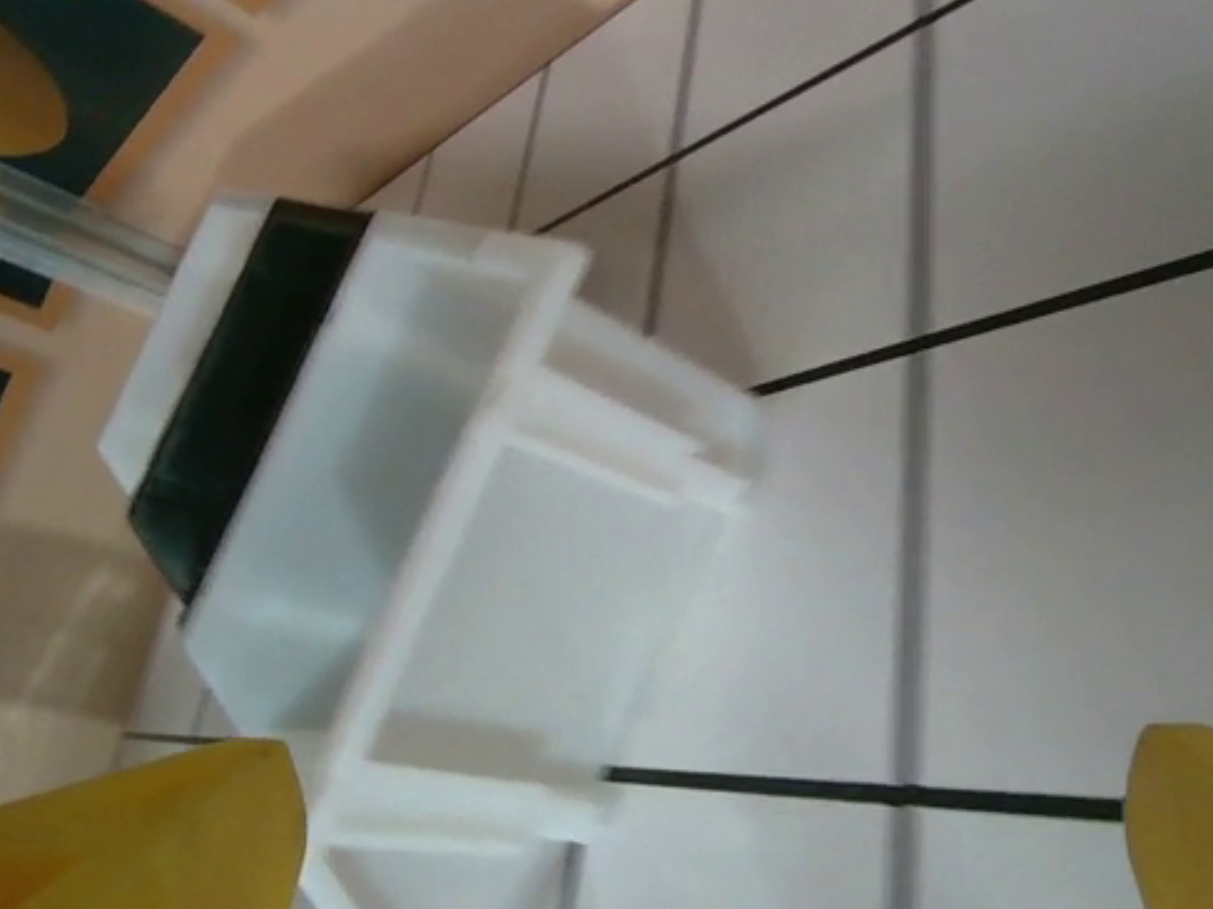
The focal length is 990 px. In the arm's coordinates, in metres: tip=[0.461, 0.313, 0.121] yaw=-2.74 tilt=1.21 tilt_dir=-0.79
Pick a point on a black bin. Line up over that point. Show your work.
Black bin: at (242, 389)
Spot straight below the gripper: (1169, 895)
Offset right in the image: about -0.282 m
Offset up in the image: about 0.208 m
Image right, in the arm's axes = (cos(yaw), sin(yaw)) = (cos(-2.74), sin(-2.74)) = (-0.920, -0.391)
Image up, in the arm's axes = (-sin(yaw), cos(yaw)) = (0.391, -0.920)
Move = offset right * image right + offset up * image up = -0.282 * (-0.920, -0.391) + 0.208 * (0.391, -0.920) = (0.341, -0.081) m
Goal = tip + move = (0.461, 0.313) + (0.341, -0.081) = (0.802, 0.232) m
Distance to move = sqrt(0.341^2 + (-0.081)^2) = 0.350 m
Lined up before the move (within 0.02 m)? 0.350 >= 0.02, so no
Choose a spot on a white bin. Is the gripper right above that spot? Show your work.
White bin: at (491, 566)
Spot straight below the gripper: (1169, 895)
Offset right in the image: about -0.103 m
Offset up in the image: about 0.072 m
Image right, in the arm's axes = (cos(yaw), sin(yaw)) = (cos(-2.74), sin(-2.74)) = (-0.920, -0.391)
Image up, in the arm's axes = (-sin(yaw), cos(yaw)) = (0.391, -0.920)
Move = offset right * image right + offset up * image up = -0.103 * (-0.920, -0.391) + 0.072 * (0.391, -0.920) = (0.123, -0.026) m
Goal = tip + move = (0.461, 0.313) + (0.123, -0.026) = (0.584, 0.287) m
Distance to move = sqrt(0.123^2 + (-0.026)^2) = 0.126 m
Lined up (within 0.02 m)? 0.126 >= 0.02, so no
